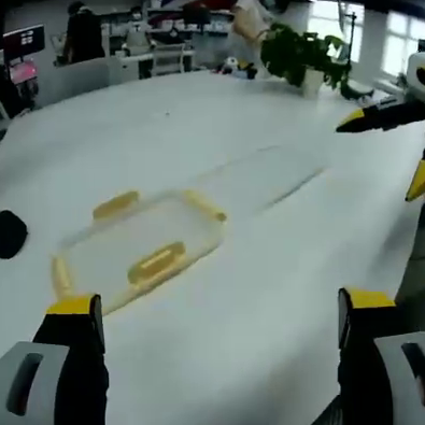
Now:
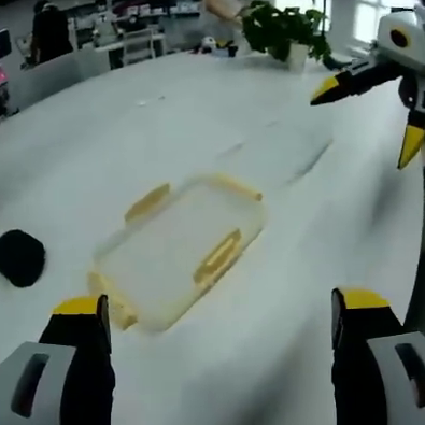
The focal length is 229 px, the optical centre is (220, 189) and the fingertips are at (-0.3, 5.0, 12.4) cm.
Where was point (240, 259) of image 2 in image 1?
[184, 272]
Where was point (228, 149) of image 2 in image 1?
[213, 168]
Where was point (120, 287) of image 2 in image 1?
[72, 272]
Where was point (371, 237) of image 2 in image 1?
[337, 269]
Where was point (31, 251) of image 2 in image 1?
[17, 230]
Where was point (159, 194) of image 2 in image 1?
[126, 200]
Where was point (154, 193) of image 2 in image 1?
[120, 198]
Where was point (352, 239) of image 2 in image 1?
[312, 267]
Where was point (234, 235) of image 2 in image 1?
[173, 246]
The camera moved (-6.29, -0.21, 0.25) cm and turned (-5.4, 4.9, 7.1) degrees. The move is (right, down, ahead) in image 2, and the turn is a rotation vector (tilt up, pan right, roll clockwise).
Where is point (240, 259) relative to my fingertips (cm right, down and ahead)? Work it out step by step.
In image 1: (184, 272)
Lens distortion: small
With the camera's turn undone = (184, 272) rotated by (5.4, -4.9, -7.1) degrees = (174, 254)
Shift in x = 174 − 240 = -66 px
Pixels from centre = 174 − 220 = -46 px
Depth = (focal length × move right − pixels from centre × move ahead) / shift = (229 × (-6.29) − (-46) × 0.25) / (-66) = (-1440.41 − (-11.5)) / (-66) = -1428.91 / (-66) = 21.7 cm
Right of the camera ≈ 2.0 cm
Down from the camera ≈ 6.9 cm
Offset = (right, down, depth) − fingertips = (2.0, 6.9, 21.7) − (-0.3, 5.0, 12.4) = (2.3, 1.9, 9.3) cm
Between the fingers? no
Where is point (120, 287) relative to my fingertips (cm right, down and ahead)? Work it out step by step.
In image 1: (72, 272)
Lens distortion: too large to triangulate
Depth by eye ≈ 18.7 cm
Right of the camera ≈ -9.4 cm
Down from the camera ≈ 9.2 cm
Offset = (right, down, depth) − fingertips = (-9.4, 9.2, 18.7) − (-0.3, 5.0, 12.4) = (-9.1, 4.2, 6.3) cm
Between the fingers? no
